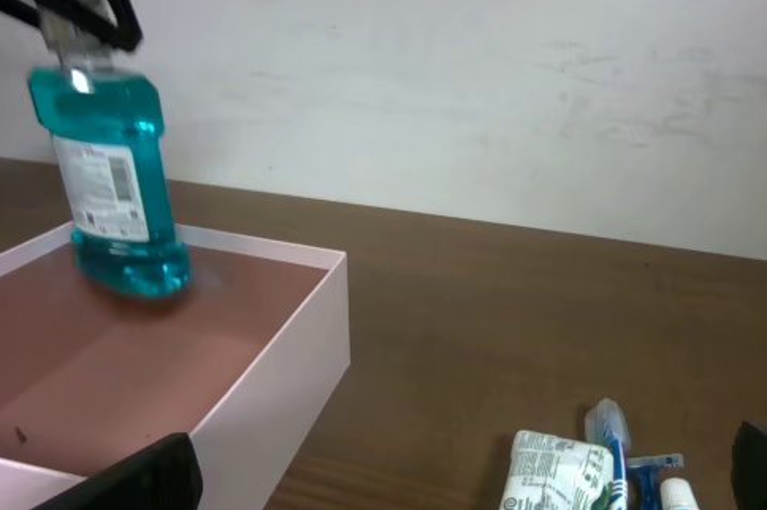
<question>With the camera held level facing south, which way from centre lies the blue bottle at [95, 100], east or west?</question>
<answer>East.</answer>
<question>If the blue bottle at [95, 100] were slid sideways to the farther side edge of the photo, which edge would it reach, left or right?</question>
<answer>Right.</answer>
